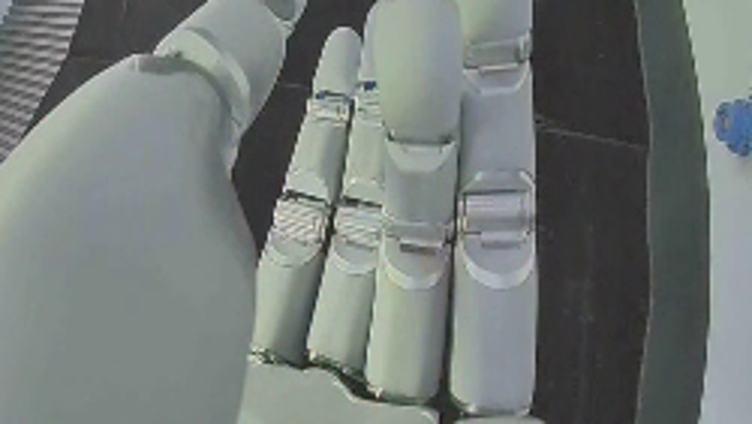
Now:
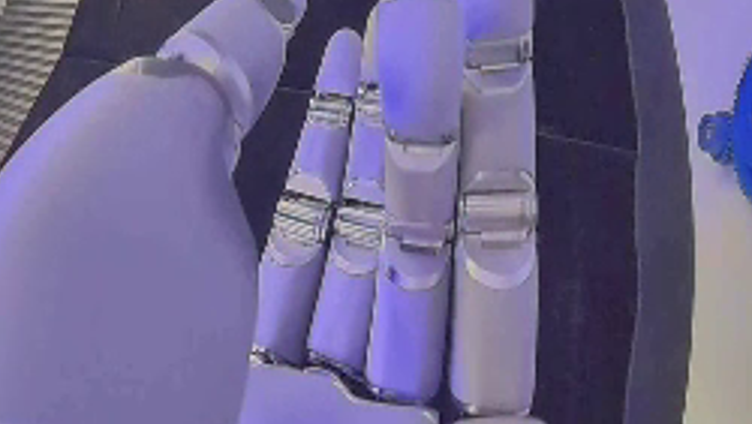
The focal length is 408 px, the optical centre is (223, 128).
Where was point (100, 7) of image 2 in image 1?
[106, 6]
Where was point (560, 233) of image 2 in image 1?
[570, 229]
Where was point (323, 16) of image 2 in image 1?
[323, 13]
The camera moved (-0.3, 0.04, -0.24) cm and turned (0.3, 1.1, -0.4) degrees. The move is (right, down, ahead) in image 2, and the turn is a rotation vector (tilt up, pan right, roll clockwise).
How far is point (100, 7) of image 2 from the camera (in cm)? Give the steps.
Match in image 1: (106, 6)
Lens distortion: too large to triangulate
Estimated depth: about 103.3 cm
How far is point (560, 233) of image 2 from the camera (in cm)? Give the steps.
Match in image 1: (570, 229)
Lens distortion: too large to triangulate
Estimated depth: about 55.5 cm
